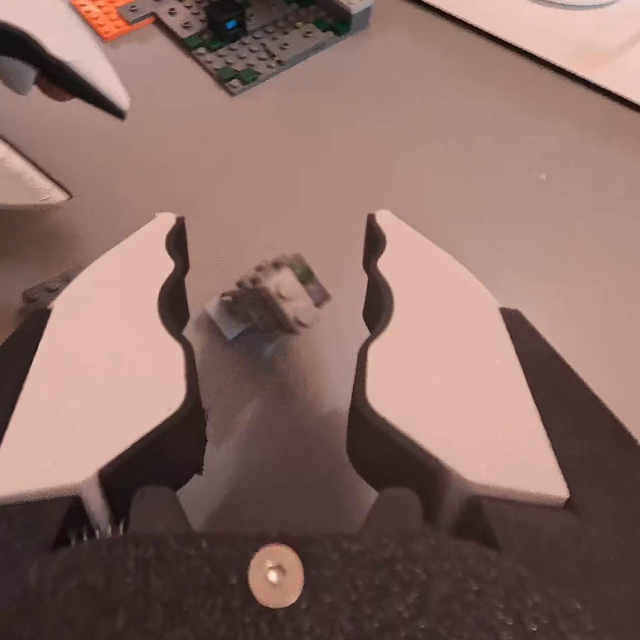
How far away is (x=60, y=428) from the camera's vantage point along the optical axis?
0.225ft

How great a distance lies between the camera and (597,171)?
0.223 m

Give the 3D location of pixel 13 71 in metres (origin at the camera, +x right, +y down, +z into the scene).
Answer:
(-0.108, -0.087, 0.142)

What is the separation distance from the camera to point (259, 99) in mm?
225

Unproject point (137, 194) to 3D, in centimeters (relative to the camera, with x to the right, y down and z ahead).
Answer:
(-8.4, -5.8, 19.9)

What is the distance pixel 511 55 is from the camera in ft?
0.819

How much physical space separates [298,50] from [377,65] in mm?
44

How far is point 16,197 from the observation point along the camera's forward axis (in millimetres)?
117

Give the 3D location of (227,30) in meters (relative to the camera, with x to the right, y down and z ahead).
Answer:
(-0.050, -0.157, 0.226)

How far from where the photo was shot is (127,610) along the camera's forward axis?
5.0 cm

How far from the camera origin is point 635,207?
21.7cm

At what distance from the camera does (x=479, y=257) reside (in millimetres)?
201

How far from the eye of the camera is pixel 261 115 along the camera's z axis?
0.726 ft
